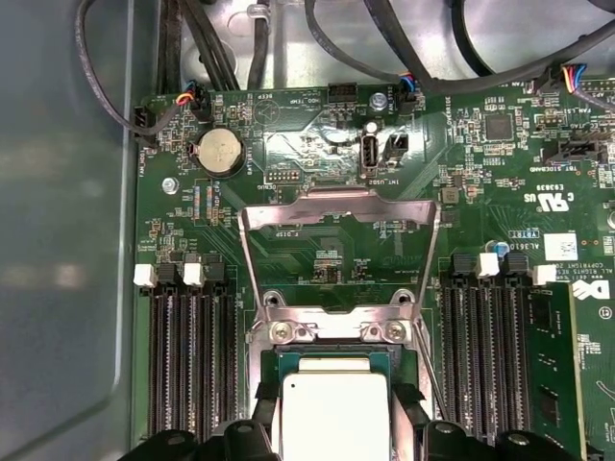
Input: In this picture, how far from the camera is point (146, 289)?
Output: 15.8 centimeters.
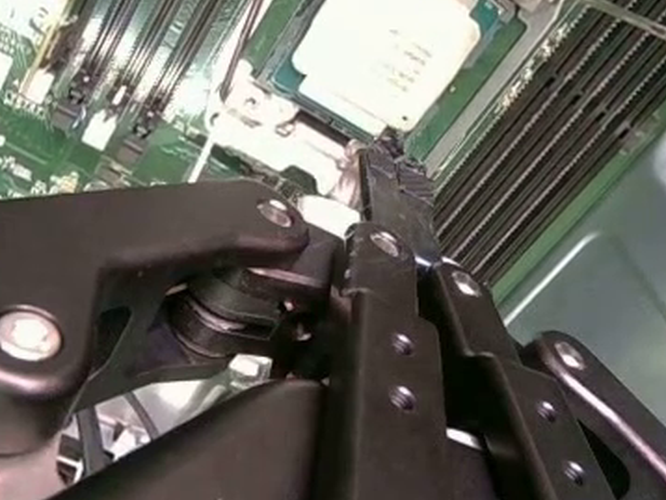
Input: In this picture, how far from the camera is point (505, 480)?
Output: 8.8 centimeters.
